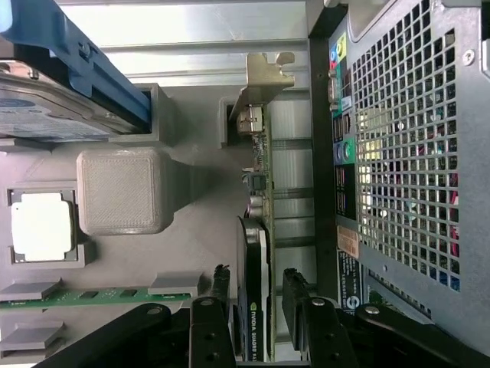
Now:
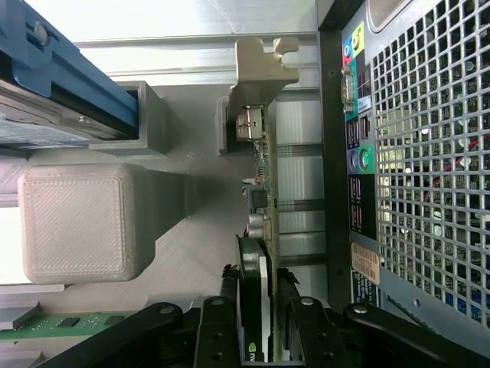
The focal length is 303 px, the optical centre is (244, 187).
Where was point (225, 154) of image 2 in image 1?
[226, 147]
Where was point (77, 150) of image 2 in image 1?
[96, 143]
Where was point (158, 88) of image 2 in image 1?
[167, 89]
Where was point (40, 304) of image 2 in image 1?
[62, 280]
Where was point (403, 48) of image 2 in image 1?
[375, 57]
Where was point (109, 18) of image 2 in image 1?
[122, 26]
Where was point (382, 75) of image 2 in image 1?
[359, 78]
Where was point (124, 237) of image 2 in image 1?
[154, 200]
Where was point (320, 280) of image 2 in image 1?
[310, 260]
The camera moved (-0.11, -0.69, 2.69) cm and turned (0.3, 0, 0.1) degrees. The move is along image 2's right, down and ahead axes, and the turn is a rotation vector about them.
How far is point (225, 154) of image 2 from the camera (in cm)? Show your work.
Same point in image 1: (226, 147)
Lens distortion: small
Without the rotation = (226, 147) rotated by (-0.3, 0, -0.1) degrees = (226, 149)
Shift in y = 149 − 154 = -5 px, too small to triangulate
Estimated depth ≈ 20.3 cm
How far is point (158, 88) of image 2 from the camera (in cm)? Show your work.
Same point in image 1: (167, 89)
Lens distortion: small
Without the rotation = (167, 89) rotated by (-0.3, 0, -0.1) degrees = (167, 91)
Shift in x = 167 − 158 = 9 px, too small to triangulate
Estimated depth ≈ 20.9 cm
